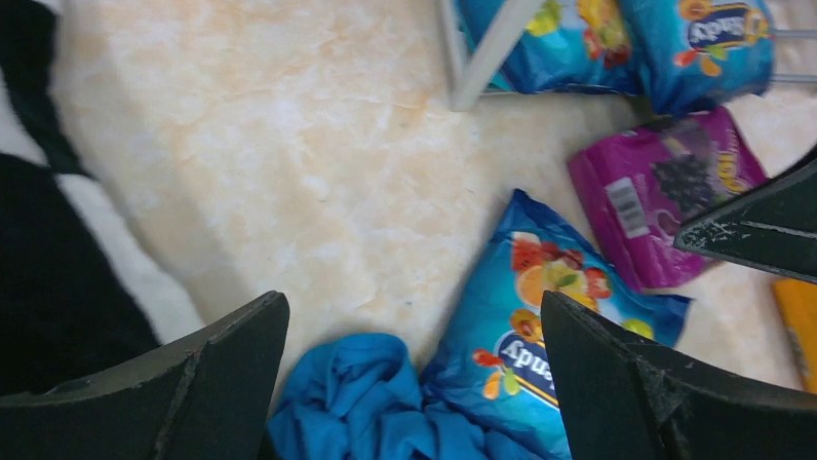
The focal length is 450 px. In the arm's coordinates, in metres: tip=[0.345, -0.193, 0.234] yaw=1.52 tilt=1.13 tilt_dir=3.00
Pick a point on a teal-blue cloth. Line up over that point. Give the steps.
Teal-blue cloth: pixel (362, 436)
Going straight down, the gripper lands at: (365, 333)
Error right in the picture ≈ -0.001 m
Error up in the picture ≈ -0.069 m
Picture right, in the arm's axes = (cos(yaw), sin(yaw)) = (cos(1.52), sin(1.52)) = (0.051, 0.999)
Picture up, in the arm's axes = (-sin(yaw), cos(yaw)) = (-0.999, 0.051)
Move = error right × picture right + error up × picture up = -0.001 × (0.051, 0.999) + (-0.069) × (-0.999, 0.051) = (0.069, -0.005) m
Goal = tip + move = (0.345, -0.193) + (0.069, -0.005) = (0.414, -0.198) m
Distance to move = √(0.069² + (-0.005)²) = 0.069 m
Already lined up (within 0.02 m)? 0.069 ≥ 0.02, so no
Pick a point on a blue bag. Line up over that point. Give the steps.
Blue bag: pixel (487, 375)
Going straight down, the gripper lands at: (365, 333)
Error right in the picture ≈ 0.087 m
Error up in the picture ≈ -0.030 m
Picture right, in the arm's axes = (cos(yaw), sin(yaw)) = (cos(1.52), sin(1.52)) = (0.051, 0.999)
Picture up, in the arm's axes = (-sin(yaw), cos(yaw)) = (-0.999, 0.051)
Move = error right × picture right + error up × picture up = 0.087 × (0.051, 0.999) + (-0.030) × (-0.999, 0.051) = (0.034, 0.085) m
Goal = tip + move = (0.345, -0.193) + (0.034, 0.085) = (0.379, -0.108) m
Distance to move = √(0.034² + 0.085²) = 0.092 m
Already lined up (within 0.02 m)? 0.092 ≥ 0.02, so no
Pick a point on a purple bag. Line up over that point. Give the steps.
Purple bag: pixel (655, 173)
Going straight down, the gripper lands at: (365, 333)
Error right in the picture ≈ 0.230 m
Error up in the picture ≈ 0.129 m
Picture right, in the arm's axes = (cos(yaw), sin(yaw)) = (cos(1.52), sin(1.52)) = (0.051, 0.999)
Picture up, in the arm's axes = (-sin(yaw), cos(yaw)) = (-0.999, 0.051)
Move = error right × picture right + error up × picture up = 0.230 × (0.051, 0.999) + 0.129 × (-0.999, 0.051) = (-0.117, 0.236) m
Goal = tip + move = (0.345, -0.193) + (-0.117, 0.236) = (0.228, 0.043) m
Distance to move = √((-0.117)² + 0.236²) = 0.263 m
Already lined up (within 0.02 m)? 0.263 ≥ 0.02, so no
